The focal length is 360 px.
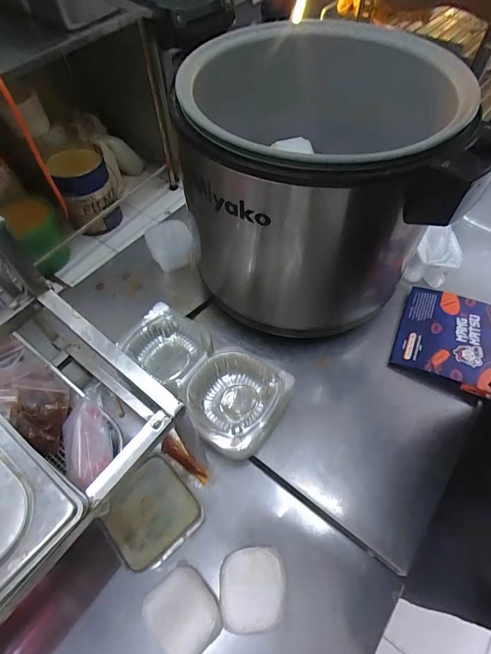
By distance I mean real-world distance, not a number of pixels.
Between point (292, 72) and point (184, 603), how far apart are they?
73.5 cm

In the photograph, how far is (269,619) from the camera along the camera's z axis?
375 millimetres

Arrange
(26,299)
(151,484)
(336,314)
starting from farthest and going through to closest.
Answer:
(336,314)
(151,484)
(26,299)

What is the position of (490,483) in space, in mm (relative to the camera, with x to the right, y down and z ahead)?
(277, 177, 402)

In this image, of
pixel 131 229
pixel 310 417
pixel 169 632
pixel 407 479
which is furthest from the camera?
pixel 131 229

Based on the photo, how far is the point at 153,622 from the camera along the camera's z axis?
1.232 feet

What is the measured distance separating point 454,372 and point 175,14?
63.2cm

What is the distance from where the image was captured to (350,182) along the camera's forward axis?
0.365 metres

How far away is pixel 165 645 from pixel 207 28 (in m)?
0.776

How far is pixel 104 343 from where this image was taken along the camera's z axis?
32.8cm

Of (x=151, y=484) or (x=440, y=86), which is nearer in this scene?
(x=151, y=484)

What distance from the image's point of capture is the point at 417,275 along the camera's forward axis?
2.242ft

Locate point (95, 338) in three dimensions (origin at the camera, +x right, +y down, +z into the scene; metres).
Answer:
(-0.135, 0.011, 0.326)

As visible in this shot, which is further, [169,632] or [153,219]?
[153,219]

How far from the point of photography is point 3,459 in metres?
0.269

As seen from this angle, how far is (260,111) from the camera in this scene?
61.0 centimetres

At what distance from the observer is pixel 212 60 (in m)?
0.500

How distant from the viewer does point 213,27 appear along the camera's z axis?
0.532 meters

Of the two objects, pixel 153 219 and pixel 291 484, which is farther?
pixel 153 219

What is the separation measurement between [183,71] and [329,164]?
0.247 m

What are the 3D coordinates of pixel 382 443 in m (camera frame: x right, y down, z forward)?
(0.202, 0.172, 0.526)

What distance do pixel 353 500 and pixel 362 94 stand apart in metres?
0.613

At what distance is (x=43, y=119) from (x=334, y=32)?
5.889 feet
